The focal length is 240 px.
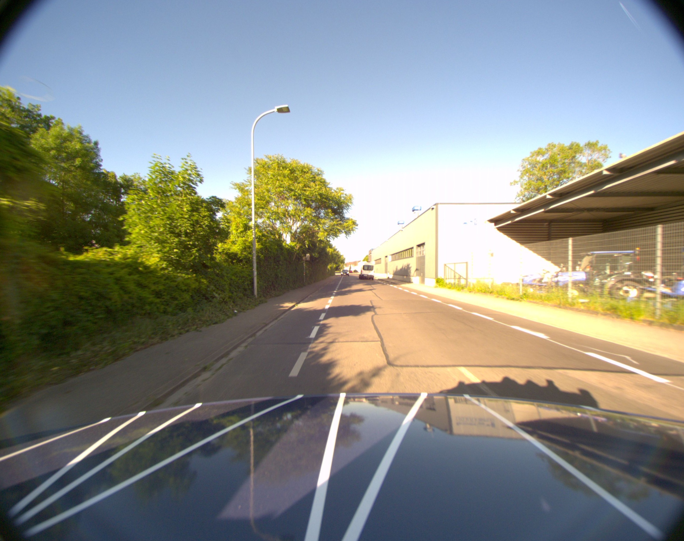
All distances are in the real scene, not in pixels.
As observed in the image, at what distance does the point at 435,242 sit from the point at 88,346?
21.6 metres

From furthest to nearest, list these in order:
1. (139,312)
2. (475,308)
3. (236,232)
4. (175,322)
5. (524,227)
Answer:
(524,227)
(236,232)
(475,308)
(175,322)
(139,312)

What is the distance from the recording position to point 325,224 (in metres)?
15.7

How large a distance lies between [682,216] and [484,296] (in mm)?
10659

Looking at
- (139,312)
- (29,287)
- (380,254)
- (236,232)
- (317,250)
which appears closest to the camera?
(29,287)

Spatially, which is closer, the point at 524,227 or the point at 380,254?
the point at 524,227

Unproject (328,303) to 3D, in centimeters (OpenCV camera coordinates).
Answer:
(-72, 147, 1169)

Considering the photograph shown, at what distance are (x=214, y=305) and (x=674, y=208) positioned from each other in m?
22.7

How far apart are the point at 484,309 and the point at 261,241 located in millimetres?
11224

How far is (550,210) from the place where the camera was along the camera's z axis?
45.5 ft

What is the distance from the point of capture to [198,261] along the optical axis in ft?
26.4

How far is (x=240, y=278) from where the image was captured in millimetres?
10420

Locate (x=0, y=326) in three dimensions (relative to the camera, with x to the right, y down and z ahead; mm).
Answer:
(-4272, 670, 2996)

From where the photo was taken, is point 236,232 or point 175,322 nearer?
point 175,322

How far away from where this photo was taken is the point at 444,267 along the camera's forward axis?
20.8 metres

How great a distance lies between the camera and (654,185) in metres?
10.2

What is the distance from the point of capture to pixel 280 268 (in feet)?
49.2

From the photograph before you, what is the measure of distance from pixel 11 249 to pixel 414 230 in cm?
2823

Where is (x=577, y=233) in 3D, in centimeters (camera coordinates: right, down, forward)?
(1597, -272, 1636)

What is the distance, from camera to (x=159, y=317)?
18.4ft

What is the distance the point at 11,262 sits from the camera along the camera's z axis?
3173 millimetres

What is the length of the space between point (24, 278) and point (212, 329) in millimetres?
3636

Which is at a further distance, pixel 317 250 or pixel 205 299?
pixel 317 250
